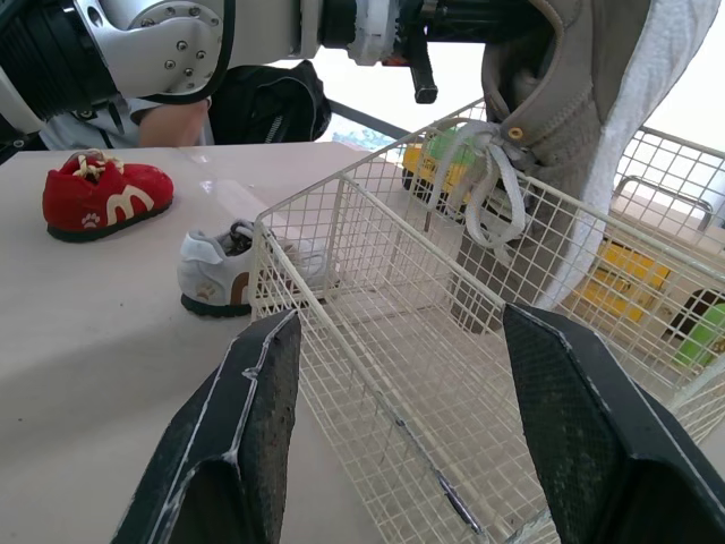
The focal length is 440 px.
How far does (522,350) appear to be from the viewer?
0.296 ft

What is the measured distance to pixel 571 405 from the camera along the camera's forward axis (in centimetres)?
6.9

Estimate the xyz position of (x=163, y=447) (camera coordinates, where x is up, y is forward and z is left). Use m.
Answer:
(-0.025, 0.062, 0.028)

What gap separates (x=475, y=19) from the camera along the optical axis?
24.0 cm

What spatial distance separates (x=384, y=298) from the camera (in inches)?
17.07

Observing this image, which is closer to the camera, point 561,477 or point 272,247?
point 561,477

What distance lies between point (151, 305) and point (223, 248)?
8.0 centimetres

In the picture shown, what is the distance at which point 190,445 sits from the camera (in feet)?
0.199

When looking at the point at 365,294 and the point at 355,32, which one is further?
the point at 365,294

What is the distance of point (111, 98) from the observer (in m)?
0.230

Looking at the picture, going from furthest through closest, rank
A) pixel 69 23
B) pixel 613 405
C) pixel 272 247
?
1. pixel 272 247
2. pixel 69 23
3. pixel 613 405

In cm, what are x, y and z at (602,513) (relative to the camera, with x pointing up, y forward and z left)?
(-3.4, 6.2, -3.4)

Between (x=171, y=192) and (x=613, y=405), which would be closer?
(x=613, y=405)

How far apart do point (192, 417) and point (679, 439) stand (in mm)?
68

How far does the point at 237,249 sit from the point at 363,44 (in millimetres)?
201

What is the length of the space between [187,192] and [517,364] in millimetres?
563

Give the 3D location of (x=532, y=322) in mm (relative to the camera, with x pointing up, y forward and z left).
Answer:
(-10, 85, -33)

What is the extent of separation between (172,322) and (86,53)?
0.216 metres

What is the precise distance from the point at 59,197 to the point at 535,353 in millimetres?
470

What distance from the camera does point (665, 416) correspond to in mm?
62

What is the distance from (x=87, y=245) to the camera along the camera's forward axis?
1.440 ft

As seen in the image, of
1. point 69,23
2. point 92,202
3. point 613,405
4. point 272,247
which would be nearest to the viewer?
point 613,405

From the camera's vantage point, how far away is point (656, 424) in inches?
2.40
